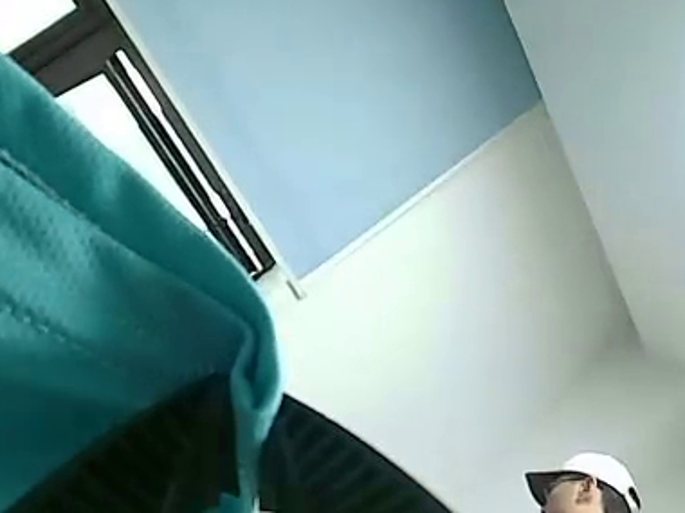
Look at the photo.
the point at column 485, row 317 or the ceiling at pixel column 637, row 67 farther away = The point at column 485, row 317
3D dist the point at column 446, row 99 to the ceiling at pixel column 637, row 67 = 0.6 metres
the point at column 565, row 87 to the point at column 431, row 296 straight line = 0.9 metres
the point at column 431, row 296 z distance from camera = 3.1 metres
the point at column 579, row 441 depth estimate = 3.5 metres
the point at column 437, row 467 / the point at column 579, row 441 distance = 0.7 metres
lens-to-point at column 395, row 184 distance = 2.9 metres
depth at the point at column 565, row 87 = 3.0 metres
